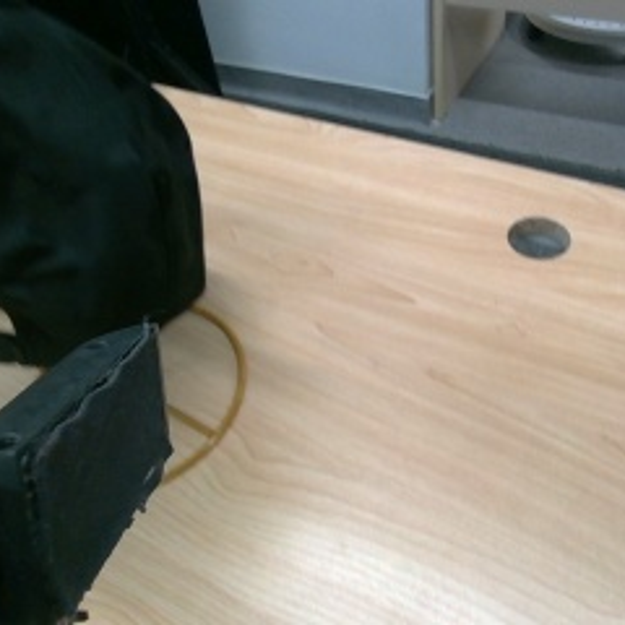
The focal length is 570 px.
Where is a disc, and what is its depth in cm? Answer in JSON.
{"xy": [540, 235], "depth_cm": 47.0}
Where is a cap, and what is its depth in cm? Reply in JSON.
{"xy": [3, 167], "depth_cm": 20.8}
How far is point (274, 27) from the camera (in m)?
1.68
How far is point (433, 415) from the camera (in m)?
0.37
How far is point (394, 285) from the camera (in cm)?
44.9
